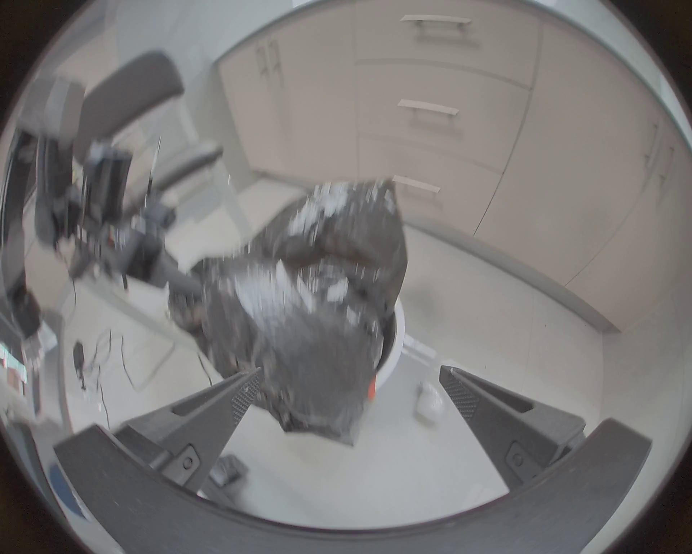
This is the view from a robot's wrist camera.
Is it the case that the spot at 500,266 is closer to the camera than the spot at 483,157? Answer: No
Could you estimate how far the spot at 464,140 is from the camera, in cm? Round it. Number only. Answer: 36
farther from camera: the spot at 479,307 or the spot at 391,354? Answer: spot at 479,307
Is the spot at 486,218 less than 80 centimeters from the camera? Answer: Yes
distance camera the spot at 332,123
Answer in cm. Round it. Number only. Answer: 53
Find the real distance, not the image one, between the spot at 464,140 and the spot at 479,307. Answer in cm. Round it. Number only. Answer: 49
